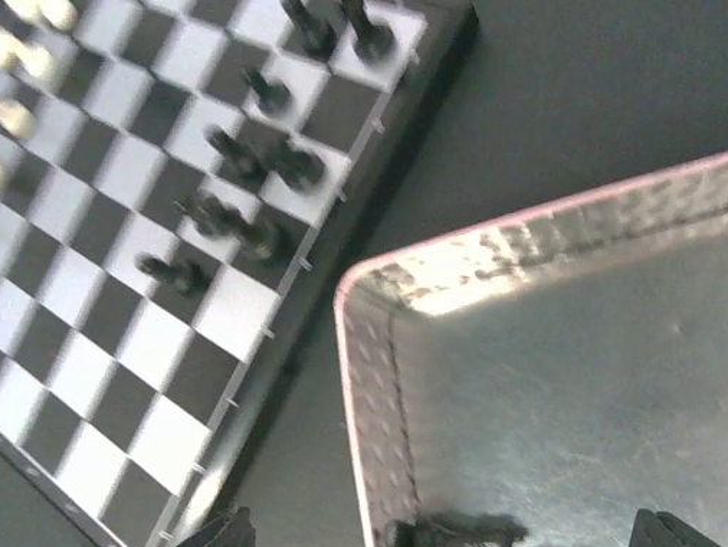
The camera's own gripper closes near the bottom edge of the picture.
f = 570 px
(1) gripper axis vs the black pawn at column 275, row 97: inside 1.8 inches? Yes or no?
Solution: no
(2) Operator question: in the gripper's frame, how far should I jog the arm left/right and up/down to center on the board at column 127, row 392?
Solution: left 5.5 inches and down 2.2 inches
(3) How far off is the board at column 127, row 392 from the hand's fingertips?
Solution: approximately 8.1 inches
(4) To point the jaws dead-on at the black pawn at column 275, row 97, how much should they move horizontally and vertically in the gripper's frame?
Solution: left 2.8 inches and up 2.5 inches
